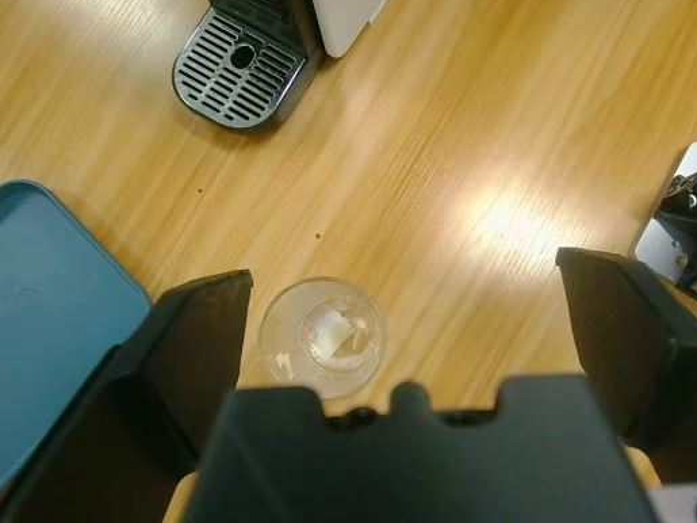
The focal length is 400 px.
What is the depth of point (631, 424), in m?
0.08
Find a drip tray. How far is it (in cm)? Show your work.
Position in the image: (234, 73)
Edge pixels: (186, 46), (281, 104)
Apparent size = √((281 − 186)² + (104 − 46)²) = 111 px
True size ≈ 8.3 cm
Depth = focal length × true size / apparent size = 400 × 8.3 / 111 = 29.9 cm
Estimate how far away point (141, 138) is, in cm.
31.6
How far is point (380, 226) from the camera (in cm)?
31.5
